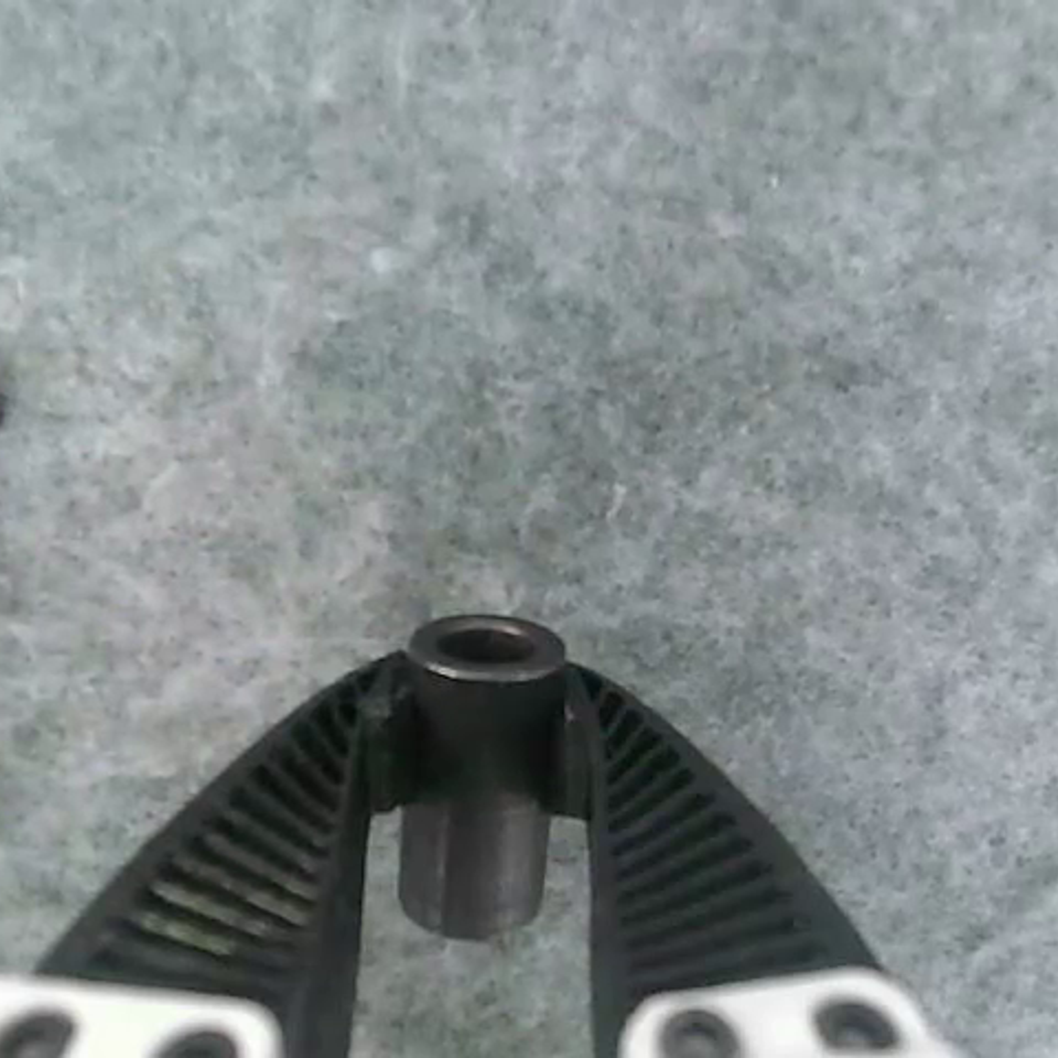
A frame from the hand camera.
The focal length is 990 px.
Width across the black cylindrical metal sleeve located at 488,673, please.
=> 17 millimetres
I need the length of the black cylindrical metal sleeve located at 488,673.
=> 39 millimetres
